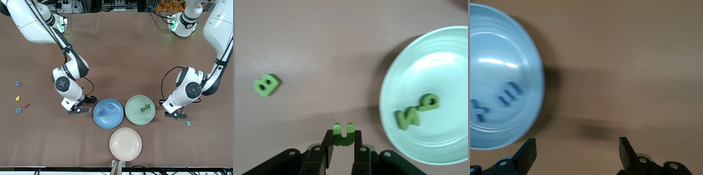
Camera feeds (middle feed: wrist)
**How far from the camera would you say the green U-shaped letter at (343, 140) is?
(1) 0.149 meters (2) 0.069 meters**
1

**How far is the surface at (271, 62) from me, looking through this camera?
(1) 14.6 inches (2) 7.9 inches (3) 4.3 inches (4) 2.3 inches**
2

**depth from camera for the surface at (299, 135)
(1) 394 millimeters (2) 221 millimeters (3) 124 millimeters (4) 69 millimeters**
2

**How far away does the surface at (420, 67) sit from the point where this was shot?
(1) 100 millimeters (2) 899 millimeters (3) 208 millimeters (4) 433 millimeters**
3

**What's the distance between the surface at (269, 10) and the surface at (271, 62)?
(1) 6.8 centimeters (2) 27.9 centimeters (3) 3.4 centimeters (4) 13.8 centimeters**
1

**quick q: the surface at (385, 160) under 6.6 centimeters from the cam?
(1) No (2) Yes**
1

